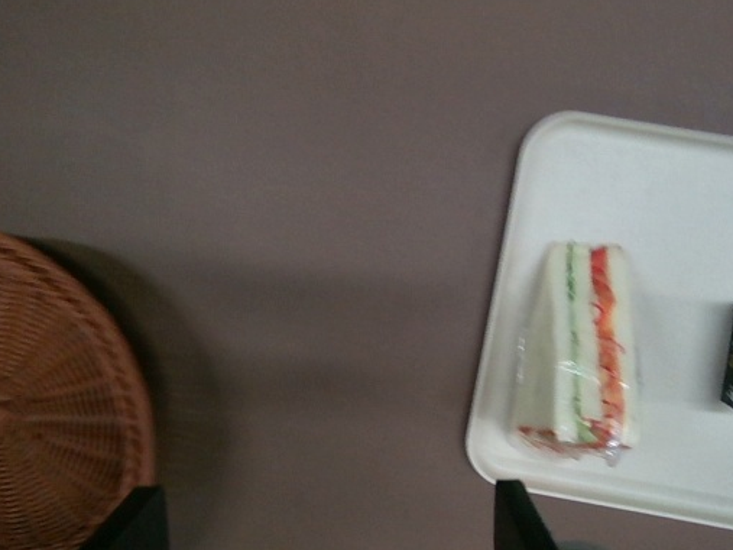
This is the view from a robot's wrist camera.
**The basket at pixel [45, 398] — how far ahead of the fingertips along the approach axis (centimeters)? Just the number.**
25.0

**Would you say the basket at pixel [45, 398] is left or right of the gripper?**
left

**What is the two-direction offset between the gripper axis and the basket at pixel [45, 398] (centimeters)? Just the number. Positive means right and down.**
(-25.8, 6.1)

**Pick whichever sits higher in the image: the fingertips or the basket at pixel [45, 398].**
the basket at pixel [45, 398]

